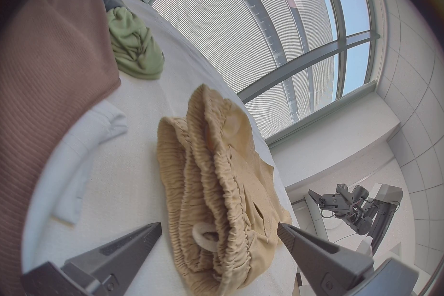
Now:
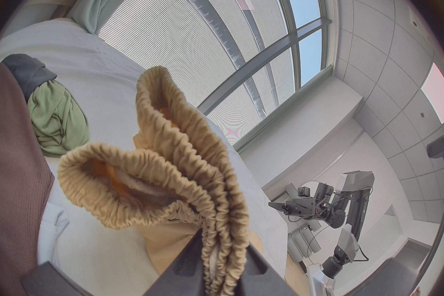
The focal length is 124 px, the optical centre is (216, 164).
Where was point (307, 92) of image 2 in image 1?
[346, 103]
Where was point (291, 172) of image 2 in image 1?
[313, 182]
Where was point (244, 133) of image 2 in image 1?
[274, 132]
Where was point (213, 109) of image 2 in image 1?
[248, 100]
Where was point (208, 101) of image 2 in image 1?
[245, 93]
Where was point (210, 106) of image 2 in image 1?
[247, 98]
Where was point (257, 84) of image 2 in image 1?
[296, 86]
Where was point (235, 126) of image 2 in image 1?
[267, 123]
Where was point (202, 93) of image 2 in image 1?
[240, 84]
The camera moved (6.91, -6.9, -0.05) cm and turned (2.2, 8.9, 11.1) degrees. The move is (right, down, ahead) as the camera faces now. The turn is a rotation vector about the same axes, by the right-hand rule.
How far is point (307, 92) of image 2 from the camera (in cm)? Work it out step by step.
In image 1: (346, 103)
Lens distortion: too large to triangulate
Depth ≈ 170.3 cm
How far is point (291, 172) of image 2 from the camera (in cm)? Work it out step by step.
In image 1: (313, 182)
Lens distortion: too large to triangulate
Depth ≈ 225.8 cm
